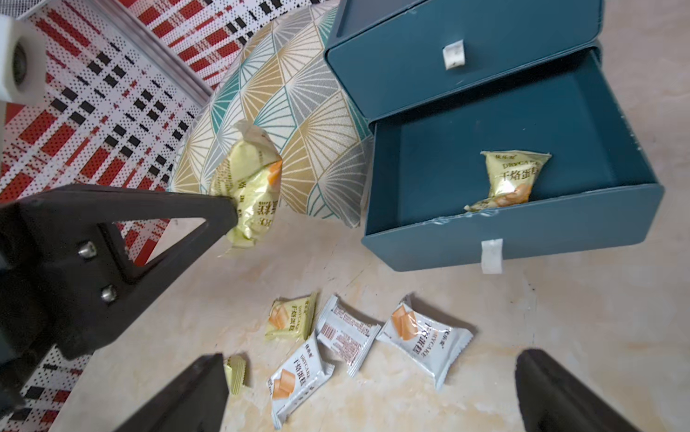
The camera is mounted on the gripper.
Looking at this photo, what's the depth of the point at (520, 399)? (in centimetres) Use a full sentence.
The range from the camera to the point at (520, 399) is 9.5 cm.
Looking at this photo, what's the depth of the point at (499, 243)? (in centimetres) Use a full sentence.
The range from the camera to the point at (499, 243) is 21.2 cm.
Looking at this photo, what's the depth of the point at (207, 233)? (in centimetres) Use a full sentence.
The range from the camera to the point at (207, 233) is 17.5 cm.
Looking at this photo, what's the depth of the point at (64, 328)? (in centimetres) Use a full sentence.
The range from the camera to the point at (64, 328) is 14.7 cm.
